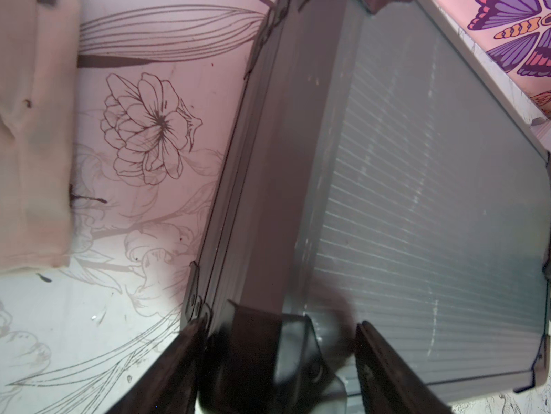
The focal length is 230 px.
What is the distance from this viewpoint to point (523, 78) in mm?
441

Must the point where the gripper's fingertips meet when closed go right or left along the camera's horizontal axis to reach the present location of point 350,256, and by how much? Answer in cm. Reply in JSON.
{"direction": "right", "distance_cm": 2.9}

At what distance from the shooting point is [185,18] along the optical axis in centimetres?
15.4

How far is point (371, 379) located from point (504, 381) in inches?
6.73

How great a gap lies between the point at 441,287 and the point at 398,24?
13.1 centimetres

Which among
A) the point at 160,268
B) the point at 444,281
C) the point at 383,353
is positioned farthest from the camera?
the point at 160,268

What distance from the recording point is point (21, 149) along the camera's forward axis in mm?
113

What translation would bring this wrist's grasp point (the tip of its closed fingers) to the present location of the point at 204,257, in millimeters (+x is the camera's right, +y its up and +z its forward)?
(-45, 21, 44)

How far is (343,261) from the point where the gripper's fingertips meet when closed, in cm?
3.8

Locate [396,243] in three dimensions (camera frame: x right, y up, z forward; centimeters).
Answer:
(5.8, -1.6, 11.0)

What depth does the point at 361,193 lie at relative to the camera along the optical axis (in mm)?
100

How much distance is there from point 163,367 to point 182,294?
0.314 feet

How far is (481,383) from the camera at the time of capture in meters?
0.149

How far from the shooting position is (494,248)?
0.512 ft

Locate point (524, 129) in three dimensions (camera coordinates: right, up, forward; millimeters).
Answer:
(207, 60, 185)

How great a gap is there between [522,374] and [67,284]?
330 millimetres

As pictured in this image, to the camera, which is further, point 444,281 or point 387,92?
point 444,281

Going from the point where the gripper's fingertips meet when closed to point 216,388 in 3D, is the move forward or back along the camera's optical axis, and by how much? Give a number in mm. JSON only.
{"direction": "back", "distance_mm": 26}

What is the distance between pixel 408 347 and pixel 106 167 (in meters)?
0.186

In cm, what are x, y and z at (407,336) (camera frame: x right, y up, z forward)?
(6.6, -6.1, 11.5)

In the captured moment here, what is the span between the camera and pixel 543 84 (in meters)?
0.448

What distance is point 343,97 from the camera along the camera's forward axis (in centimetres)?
9.3

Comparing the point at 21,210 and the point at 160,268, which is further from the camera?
the point at 160,268

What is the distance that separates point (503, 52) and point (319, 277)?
1.863 ft

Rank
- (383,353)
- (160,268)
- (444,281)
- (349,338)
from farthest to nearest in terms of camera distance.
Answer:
(160,268), (444,281), (349,338), (383,353)

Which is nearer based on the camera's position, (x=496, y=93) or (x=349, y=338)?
(x=349, y=338)

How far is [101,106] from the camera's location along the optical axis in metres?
0.134
